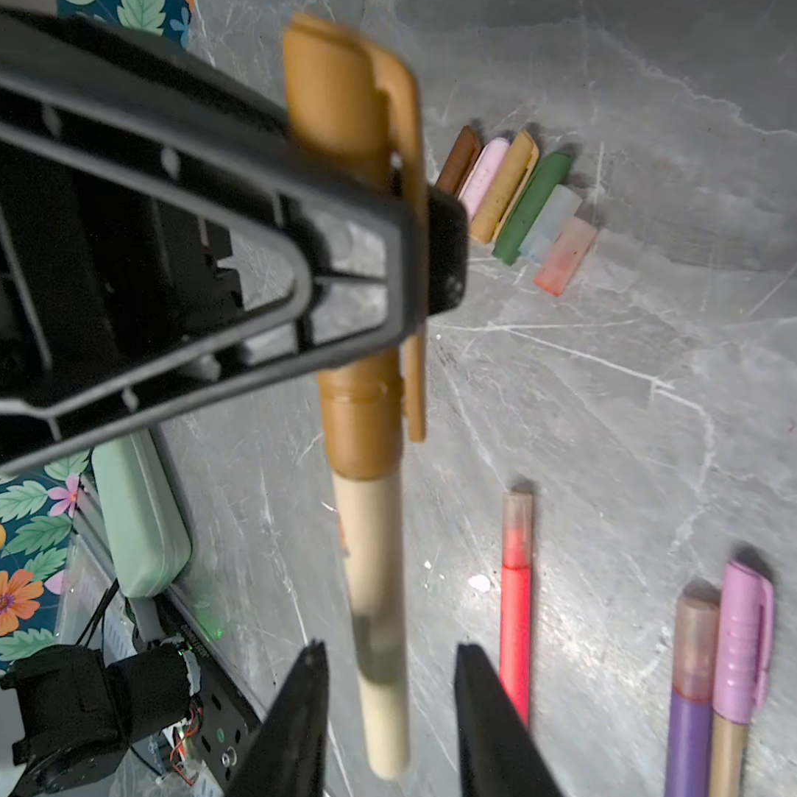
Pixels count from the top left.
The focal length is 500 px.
**Question:** If I tell you to grab whichever is farther right in the image, which do you take, the pink cap at (748, 596) or the red pen at (518, 507)?
**Answer:** The pink cap.

**Question:** Suppose the picture is spun 180°: on which side of the red pen at (518, 507) does the purple pen at (695, 639) land, left or right?
**Answer:** Left.

**Question:** Where would the purple pen at (695, 639) land, bottom or top, once the image is given a quarter-turn counterclockwise?
**Answer:** Top.

